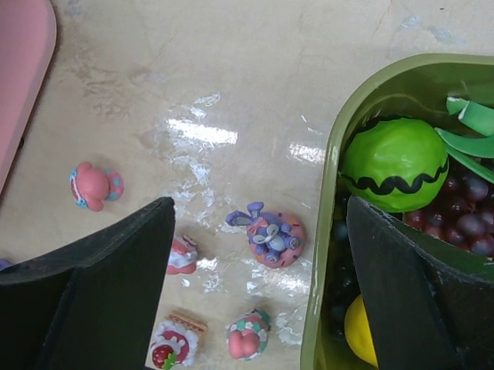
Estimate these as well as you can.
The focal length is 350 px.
The green fruit at pixel [394, 167] — left of the gripper or not? (Y/N) Answer: N
Depth estimate for the green fruit at pixel [394, 167], please. Answer: Around 25.6 centimetres
I'm aiming for the yellow fruit at pixel [357, 329]: left or right from here? Answer: Right
The purple bunny at pixel [268, 232], left or right of the fingertips, and how much? Answer: 0.7 centimetres right
Depth reading at the yellow fruit at pixel [357, 329]? Answer: Around 27.2 centimetres
